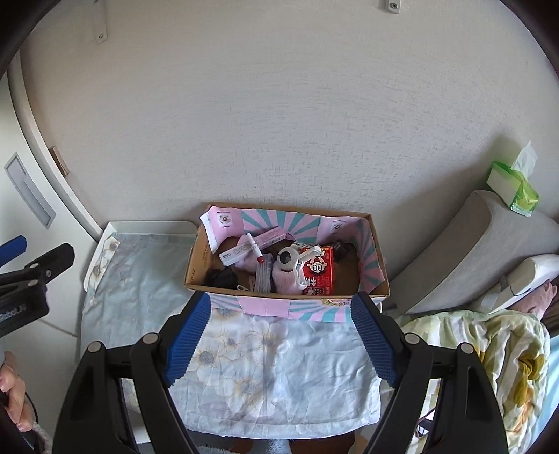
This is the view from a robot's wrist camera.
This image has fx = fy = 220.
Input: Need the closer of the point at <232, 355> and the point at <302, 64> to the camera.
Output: the point at <302, 64>
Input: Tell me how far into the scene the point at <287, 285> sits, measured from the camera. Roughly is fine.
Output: about 36 cm
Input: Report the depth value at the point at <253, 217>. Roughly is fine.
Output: about 43 cm
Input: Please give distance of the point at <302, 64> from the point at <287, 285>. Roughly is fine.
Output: about 34 cm
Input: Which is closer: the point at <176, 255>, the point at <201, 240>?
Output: the point at <201, 240>
